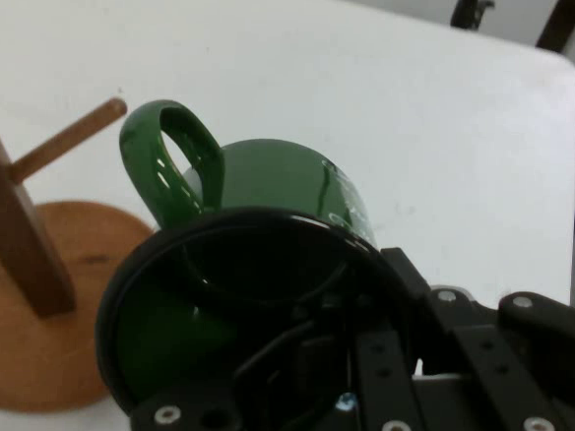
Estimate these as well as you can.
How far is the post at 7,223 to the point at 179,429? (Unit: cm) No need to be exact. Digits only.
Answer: 22
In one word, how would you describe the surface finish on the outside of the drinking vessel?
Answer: Glossy
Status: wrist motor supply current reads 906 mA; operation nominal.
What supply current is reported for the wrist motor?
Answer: 906 mA
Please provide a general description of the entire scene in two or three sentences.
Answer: A glossy green mug with a dark rim is positioned at a black gripper fitted with silver screws. To the left is a brown wooden stand with a round base, an upright post and a projecting peg. Both are seen against a white tabletop, with dark objects partly visible beyond its far edge.
